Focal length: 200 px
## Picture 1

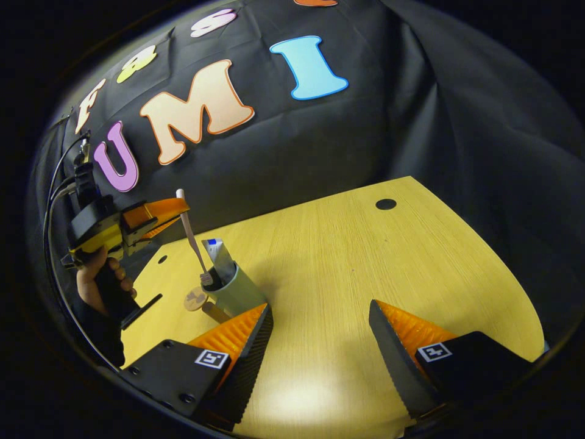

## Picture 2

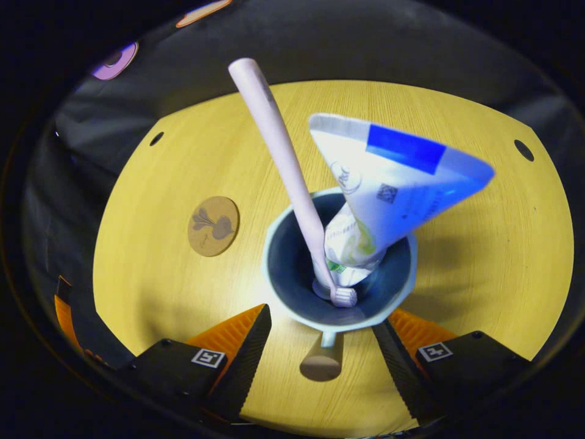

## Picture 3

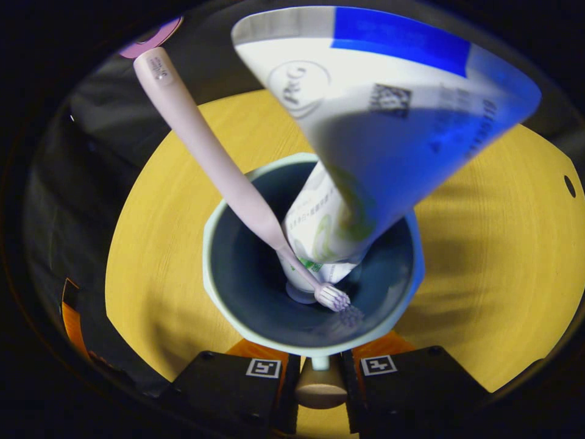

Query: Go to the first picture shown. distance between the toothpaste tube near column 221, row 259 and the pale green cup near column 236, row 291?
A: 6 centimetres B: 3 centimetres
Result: A
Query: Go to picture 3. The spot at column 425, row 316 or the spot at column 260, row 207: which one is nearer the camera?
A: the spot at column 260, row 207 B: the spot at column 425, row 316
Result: A
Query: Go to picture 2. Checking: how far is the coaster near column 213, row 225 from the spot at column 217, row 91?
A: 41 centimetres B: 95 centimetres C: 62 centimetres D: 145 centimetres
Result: A
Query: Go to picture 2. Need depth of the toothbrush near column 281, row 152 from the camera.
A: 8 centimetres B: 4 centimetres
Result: A
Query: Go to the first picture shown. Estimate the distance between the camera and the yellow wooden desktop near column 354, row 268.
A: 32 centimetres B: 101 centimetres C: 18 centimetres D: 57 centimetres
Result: A
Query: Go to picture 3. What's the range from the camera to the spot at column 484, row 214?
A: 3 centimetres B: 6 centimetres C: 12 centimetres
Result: C
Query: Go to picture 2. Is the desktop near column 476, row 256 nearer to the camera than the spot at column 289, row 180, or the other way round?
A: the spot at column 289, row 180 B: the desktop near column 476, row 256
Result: A
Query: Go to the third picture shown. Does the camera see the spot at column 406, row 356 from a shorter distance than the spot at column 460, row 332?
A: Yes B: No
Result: A
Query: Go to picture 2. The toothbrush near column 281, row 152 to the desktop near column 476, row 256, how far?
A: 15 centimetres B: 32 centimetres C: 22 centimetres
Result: C
